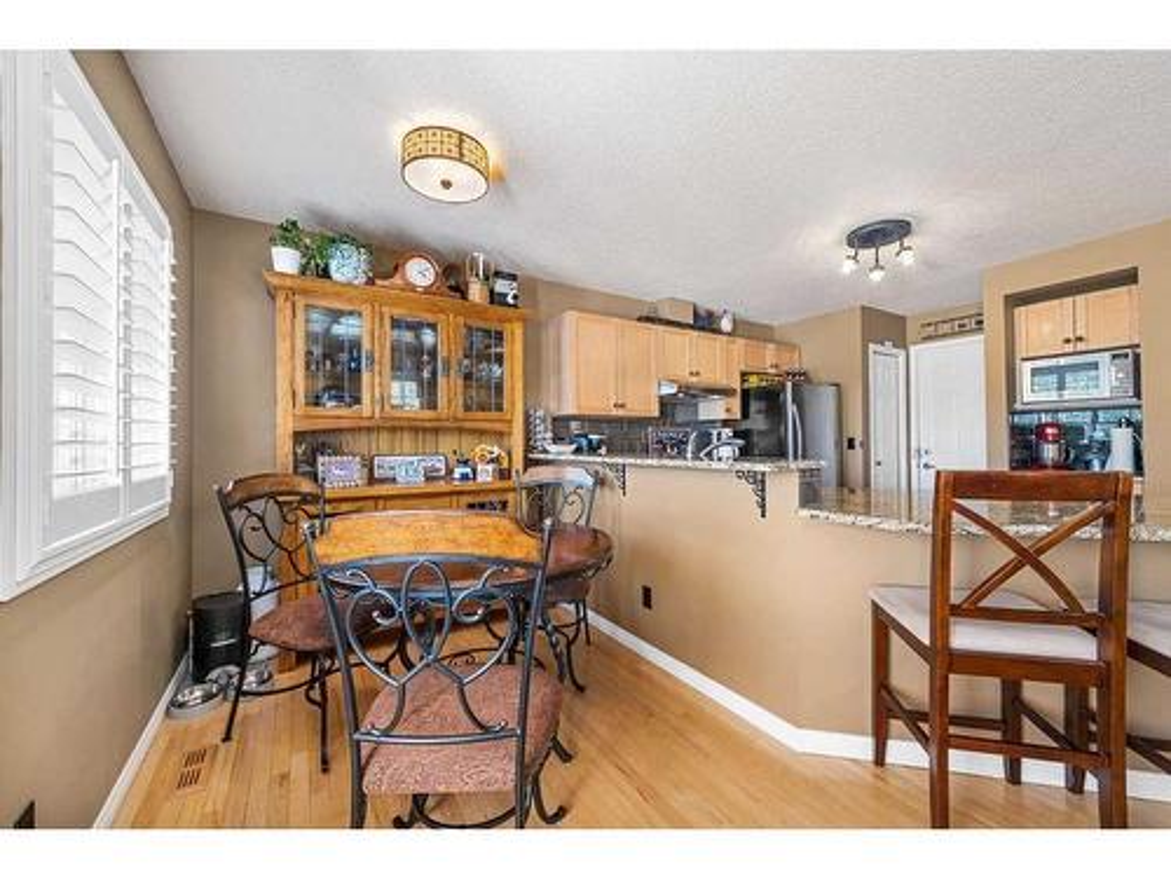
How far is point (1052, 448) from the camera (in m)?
3.319
